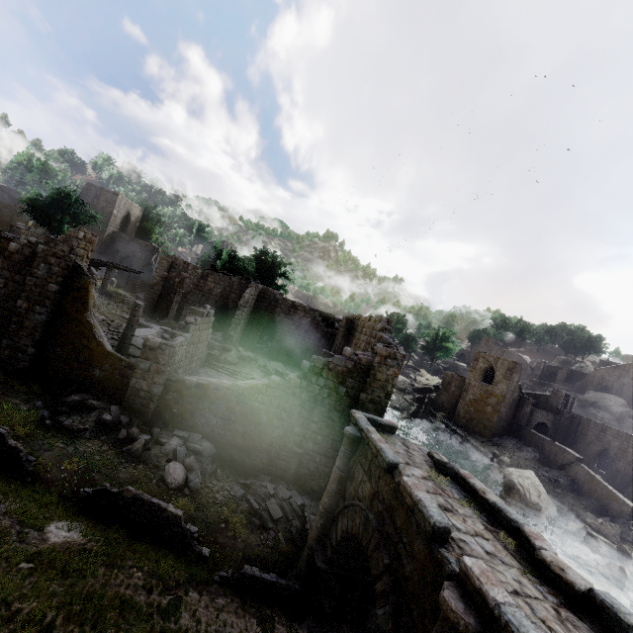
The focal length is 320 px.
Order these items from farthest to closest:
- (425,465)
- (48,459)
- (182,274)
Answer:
1. (182,274)
2. (48,459)
3. (425,465)

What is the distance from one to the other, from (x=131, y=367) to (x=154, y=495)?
18.7ft

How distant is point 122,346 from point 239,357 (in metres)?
10.2

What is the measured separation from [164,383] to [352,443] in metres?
9.03

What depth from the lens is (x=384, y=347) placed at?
14.1 m

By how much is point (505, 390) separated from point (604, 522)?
17.7m

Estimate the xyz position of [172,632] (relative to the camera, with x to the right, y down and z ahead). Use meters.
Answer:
(-3.15, 6.91, 6.93)

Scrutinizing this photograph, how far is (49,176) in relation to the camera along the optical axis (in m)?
52.0

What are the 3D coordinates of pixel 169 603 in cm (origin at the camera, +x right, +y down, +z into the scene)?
(-345, 674, 743)

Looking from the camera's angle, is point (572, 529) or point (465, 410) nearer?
point (572, 529)

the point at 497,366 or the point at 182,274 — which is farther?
the point at 497,366

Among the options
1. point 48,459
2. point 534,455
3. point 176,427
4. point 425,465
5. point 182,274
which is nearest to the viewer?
point 425,465

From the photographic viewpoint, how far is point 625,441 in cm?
3875

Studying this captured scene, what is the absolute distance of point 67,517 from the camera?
8.18 meters

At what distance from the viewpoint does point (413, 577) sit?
5.29 m

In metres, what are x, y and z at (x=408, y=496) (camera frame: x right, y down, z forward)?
(1.78, 3.45, 6.09)

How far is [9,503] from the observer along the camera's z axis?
25.9 feet

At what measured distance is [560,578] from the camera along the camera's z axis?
501 cm

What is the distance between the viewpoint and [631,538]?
26.9 meters

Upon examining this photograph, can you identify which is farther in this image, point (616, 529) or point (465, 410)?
point (465, 410)

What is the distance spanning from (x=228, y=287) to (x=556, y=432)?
4996cm

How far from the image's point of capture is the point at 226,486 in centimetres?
1281

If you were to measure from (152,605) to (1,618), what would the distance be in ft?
8.85
